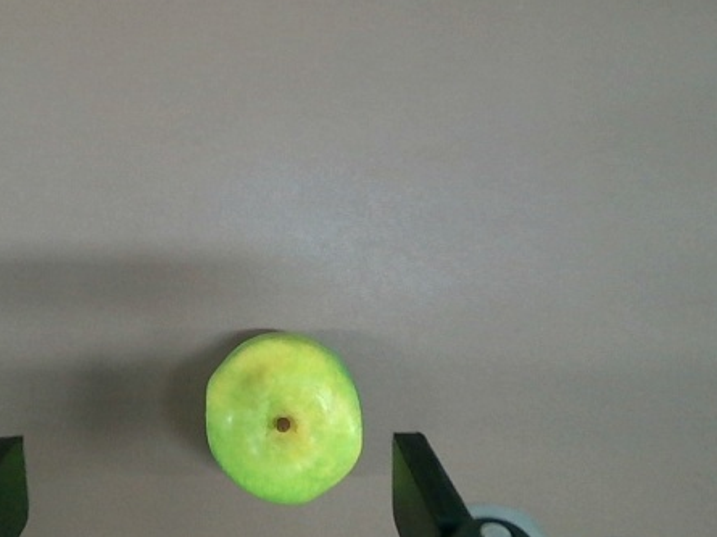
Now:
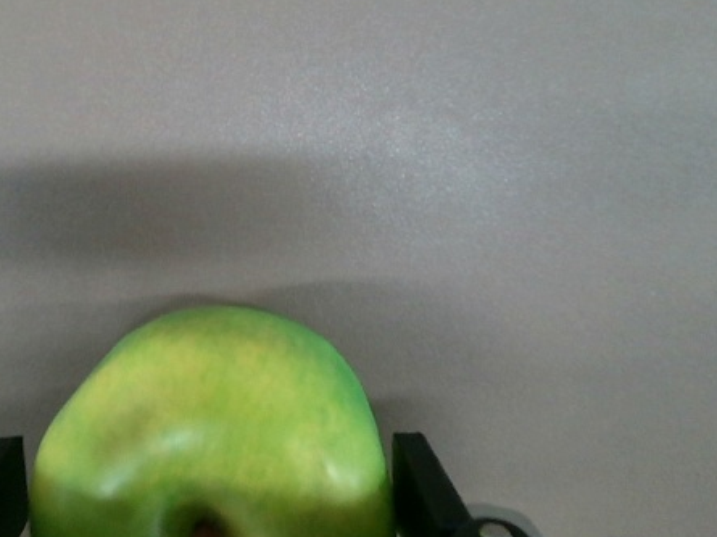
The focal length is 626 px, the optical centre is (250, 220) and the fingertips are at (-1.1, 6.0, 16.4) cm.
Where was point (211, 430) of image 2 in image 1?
[291, 375]
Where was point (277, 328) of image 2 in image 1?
[317, 341]
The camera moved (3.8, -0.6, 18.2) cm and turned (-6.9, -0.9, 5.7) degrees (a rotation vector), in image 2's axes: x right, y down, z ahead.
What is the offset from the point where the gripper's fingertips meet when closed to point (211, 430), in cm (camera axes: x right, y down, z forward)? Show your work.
Same point in image 1: (291, 375)
Lens distortion: small
Corrected for the turn = (291, 375) rotated by (6.9, 0.9, -5.7) degrees = (311, 292)
Shift in y = 292 - 430 = -138 px
Pixels from centre = 292 - 220 = 72 px
Depth = (focal length * move down - pixels from centre * move ahead) / shift = (626 * (-0.6) - 72 * 18.2) / (-138) = (-375.6 - 1310.4) / (-138) = -1686 / (-138) = 12.2 cm
Right of the camera = (x - centre x) * depth / focal length = (211 - 250) * 12.2 / 626 = -0.8 cm
Down from the camera = (y - centre y) * depth / focal length = (430 - 220) * 12.2 / 626 = 4.1 cm
Offset = (right, down, depth) - fingertips = (-0.8, 4.1, 12.2) - (-1.1, 6.0, 16.4) = (0.3, -1.9, -4.2) cm
Between the fingers? no
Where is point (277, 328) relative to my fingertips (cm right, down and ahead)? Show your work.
Same point in image 1: (317, 341)
Lens distortion: small
Corrected for the turn = (317, 341) rotated by (6.9, 0.9, -5.7) degrees = (334, 257)
Shift in y = 257 - 328 = -71 px
Pixels from centre = 257 - 220 = 37 px
Depth = (focal length * move down - pixels from centre * move ahead) / shift = (626 * (-0.6) - 37 * 18.2) / (-71) = (-375.6 - 673.4) / (-71) = -1049 / (-71) = 14.8 cm
Right of the camera = (x - centre x) * depth / focal length = (277 - 250) * 14.8 / 626 = 0.6 cm
Down from the camera = (y - centre y) * depth / focal length = (328 - 220) * 14.8 / 626 = 2.6 cm
Offset = (right, down, depth) - fingertips = (0.6, 2.6, 14.8) - (-1.1, 6.0, 16.4) = (1.7, -3.4, -1.6) cm
Between the fingers? no
